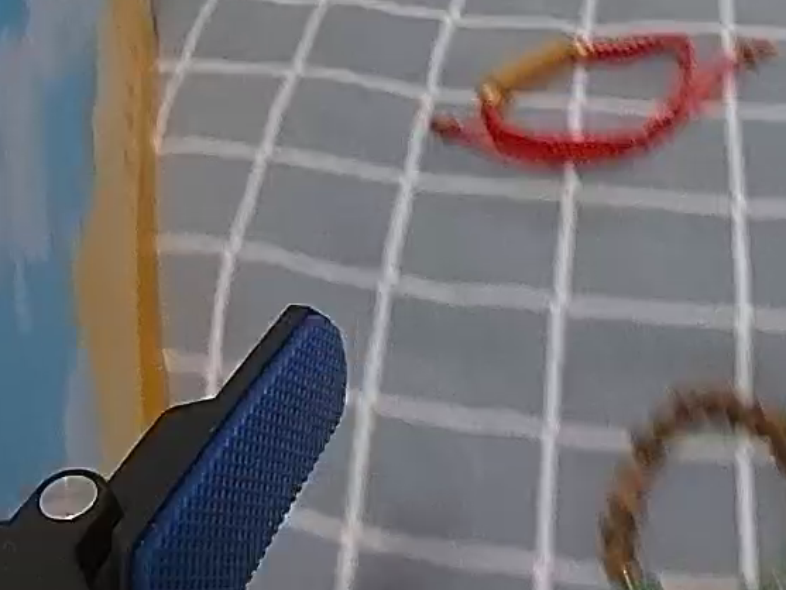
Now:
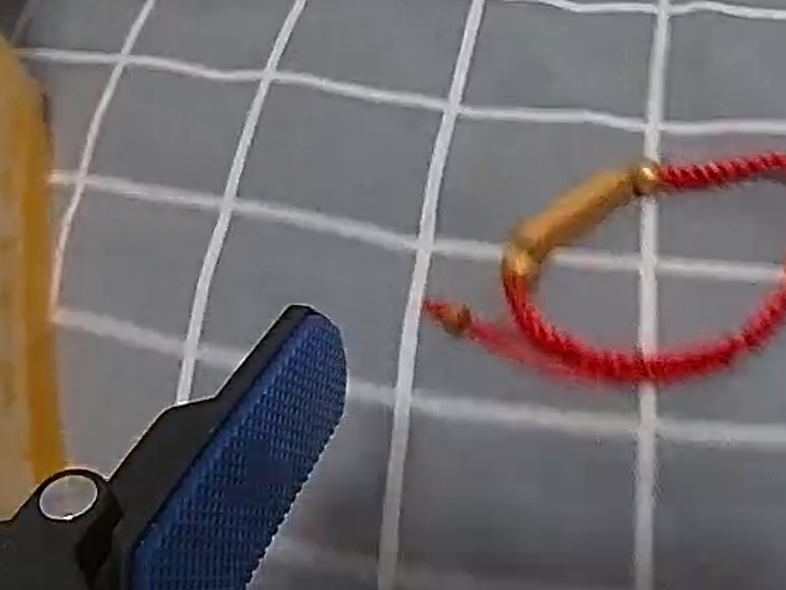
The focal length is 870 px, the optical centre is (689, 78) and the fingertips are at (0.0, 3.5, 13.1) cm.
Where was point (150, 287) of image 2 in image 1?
[235, 120]
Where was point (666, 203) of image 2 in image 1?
[592, 68]
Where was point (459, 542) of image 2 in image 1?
[437, 262]
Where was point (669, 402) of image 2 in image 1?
[585, 175]
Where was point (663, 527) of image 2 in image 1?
[578, 251]
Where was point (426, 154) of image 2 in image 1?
[433, 42]
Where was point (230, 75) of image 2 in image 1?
[296, 0]
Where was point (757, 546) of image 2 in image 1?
[642, 265]
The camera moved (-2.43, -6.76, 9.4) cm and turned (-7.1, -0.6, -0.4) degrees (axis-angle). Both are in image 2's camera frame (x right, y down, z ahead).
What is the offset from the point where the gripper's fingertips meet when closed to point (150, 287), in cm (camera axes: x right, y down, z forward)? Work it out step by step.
Same point in image 1: (235, 120)
Lens distortion: too large to triangulate
Depth by eye ≈ 16.7 cm
Right of the camera ≈ -12.3 cm
Down from the camera ≈ 4.8 cm
Offset = (right, down, depth) − fingertips = (-12.3, 4.8, 16.7) − (0.0, 3.5, 13.1) = (-12.3, 1.3, 3.6) cm
Would the fingertips close on that exact spot? no
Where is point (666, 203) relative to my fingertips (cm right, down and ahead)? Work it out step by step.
Same point in image 1: (592, 68)
Lens distortion: small
Without the rotation = (592, 68) rotated by (7.1, 0.6, 0.4) degrees = (601, -41)
Disparity in y = -41 − 203 = -244 px
Pixels from centre = -41 − 78 = -119 px
Depth = (focal length × move down − pixels from centre × move ahead) ÷ disparity = (870 × (-6.76) − (-119) × 9.4) ÷ (-244) = (-5881.2 − (-1118.6)) ÷ (-244) = -4762.6 ÷ (-244) = 19.5 cm
Right of the camera = (x − centre x) × depth ÷ focal length = (666 − 689) × 19.5 ÷ 870 = -0.5 cm
Down from the camera = (y − centre y) × depth ÷ focal length = (203 − 78) × 19.5 ÷ 870 = 2.8 cm
Offset = (right, down, depth) − fingertips = (-0.5, 2.8, 19.5) − (0.0, 3.5, 13.1) = (-0.5, -0.7, 6.4) cm
Would the fingertips close on that exact spot? no
